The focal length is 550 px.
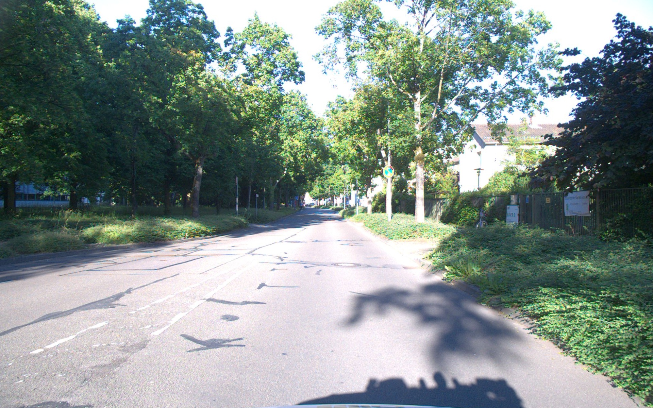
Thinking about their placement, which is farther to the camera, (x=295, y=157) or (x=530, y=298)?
(x=295, y=157)

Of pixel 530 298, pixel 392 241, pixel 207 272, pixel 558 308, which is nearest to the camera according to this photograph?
pixel 558 308

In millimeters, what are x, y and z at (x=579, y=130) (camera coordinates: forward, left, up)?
(15393, -6942, 1868)

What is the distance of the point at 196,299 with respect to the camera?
8.60 metres

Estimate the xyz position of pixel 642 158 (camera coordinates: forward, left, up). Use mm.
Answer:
(13519, -7651, 981)

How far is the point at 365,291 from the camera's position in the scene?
980cm

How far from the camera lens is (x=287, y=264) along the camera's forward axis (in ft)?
44.5

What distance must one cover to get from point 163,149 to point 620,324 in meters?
42.6

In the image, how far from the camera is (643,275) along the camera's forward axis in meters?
6.34

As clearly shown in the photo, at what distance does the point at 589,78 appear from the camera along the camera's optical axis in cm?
1492

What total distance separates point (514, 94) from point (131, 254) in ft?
54.8

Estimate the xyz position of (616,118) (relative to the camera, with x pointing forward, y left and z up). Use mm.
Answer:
(14749, -7634, 2101)

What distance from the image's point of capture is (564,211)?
18.9 metres

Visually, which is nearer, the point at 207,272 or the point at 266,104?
the point at 207,272

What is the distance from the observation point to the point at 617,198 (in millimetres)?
15460

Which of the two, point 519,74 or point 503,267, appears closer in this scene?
point 503,267

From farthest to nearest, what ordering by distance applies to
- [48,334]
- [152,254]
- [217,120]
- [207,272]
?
[217,120], [152,254], [207,272], [48,334]

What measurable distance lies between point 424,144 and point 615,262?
17925mm

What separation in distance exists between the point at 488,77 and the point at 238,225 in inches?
650

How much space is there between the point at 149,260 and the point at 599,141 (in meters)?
12.5

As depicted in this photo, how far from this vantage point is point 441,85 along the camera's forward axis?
24.6 meters

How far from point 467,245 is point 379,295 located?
173 inches

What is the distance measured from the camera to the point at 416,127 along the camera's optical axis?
24.3m
